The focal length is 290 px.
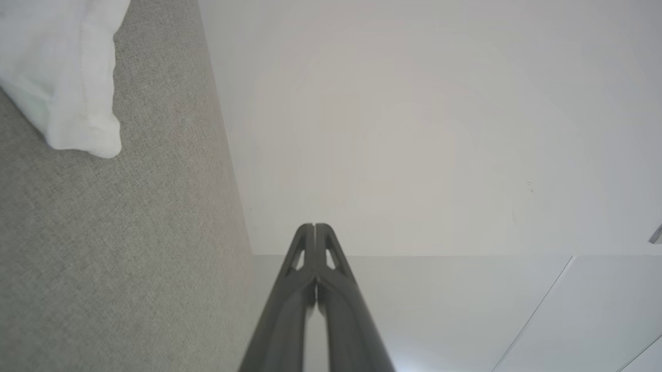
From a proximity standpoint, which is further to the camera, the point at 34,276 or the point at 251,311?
the point at 251,311

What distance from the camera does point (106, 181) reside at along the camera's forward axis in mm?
158

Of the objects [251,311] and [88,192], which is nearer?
[88,192]

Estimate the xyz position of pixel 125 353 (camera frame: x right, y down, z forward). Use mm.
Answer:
(-132, 108, 174)

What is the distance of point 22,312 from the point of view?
11.3cm

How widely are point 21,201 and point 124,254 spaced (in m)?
0.070

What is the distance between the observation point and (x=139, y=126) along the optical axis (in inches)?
7.35

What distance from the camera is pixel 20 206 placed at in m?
0.112

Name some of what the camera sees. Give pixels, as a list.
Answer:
- garment (57,59)

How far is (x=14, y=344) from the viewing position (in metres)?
0.110

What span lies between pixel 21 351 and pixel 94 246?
55mm

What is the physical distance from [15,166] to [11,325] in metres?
0.068

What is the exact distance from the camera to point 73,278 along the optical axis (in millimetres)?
138

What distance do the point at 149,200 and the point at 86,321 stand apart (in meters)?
0.081

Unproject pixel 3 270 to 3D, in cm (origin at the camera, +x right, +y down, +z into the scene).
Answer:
(-13.5, 3.5, 10.6)

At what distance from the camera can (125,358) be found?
173 mm

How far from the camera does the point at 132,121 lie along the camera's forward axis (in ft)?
0.590
